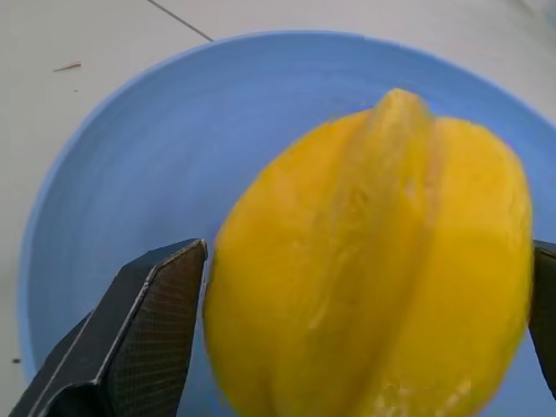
Prompt: depth of the yellow starfruit at <382, 296>
Response: 6.8 centimeters from the camera.

Prompt: Where along the depth axis is the point at <372, 211>, counting from the camera?
Response: About 6.9 centimeters from the camera.

Prompt: i need the depth for the point at <393, 328>
Response: Approximately 6.7 centimeters.

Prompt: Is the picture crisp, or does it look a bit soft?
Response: It looks a bit soft and grainy, without much fine detail.

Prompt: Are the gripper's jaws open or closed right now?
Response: Open, on either side of the yellow object

Prompt: Checking: how far is the point at <379, 332> from the yellow starfruit at <382, 296>?
Response: roughly 0.6 centimeters

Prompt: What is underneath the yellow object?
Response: A round blue plate

